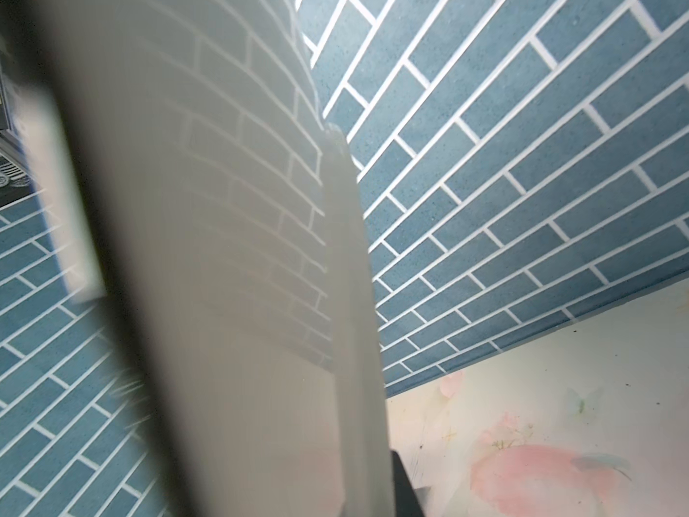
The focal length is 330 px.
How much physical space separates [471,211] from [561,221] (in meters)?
0.105

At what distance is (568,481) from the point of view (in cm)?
31.0

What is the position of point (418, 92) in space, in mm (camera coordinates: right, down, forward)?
(85, -175, 384)

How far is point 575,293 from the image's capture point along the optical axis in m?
0.439

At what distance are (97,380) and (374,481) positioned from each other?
726mm

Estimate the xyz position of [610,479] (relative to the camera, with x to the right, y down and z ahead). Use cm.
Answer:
(24.7, 19.1, 28.3)

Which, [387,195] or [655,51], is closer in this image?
[655,51]

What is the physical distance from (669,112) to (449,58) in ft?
0.695

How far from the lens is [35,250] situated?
67.0 cm

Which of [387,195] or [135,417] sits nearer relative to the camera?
[387,195]

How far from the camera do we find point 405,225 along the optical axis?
1.598ft

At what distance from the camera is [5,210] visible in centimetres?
68.1

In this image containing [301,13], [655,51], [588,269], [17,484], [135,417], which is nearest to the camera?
[655,51]

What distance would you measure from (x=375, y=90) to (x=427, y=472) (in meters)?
0.500

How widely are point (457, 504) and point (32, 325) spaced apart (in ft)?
2.469

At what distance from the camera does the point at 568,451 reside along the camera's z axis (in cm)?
33.0

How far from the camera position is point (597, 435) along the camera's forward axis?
0.317m

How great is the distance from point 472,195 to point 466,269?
0.367 feet

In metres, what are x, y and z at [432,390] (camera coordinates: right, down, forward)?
(0.165, 0.232, 0.597)

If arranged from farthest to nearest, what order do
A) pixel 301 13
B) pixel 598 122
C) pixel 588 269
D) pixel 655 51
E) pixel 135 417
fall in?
1. pixel 135 417
2. pixel 588 269
3. pixel 301 13
4. pixel 598 122
5. pixel 655 51

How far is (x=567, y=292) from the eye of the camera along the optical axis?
0.443 metres

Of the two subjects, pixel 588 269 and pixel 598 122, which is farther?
pixel 588 269

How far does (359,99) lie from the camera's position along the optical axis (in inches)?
16.27
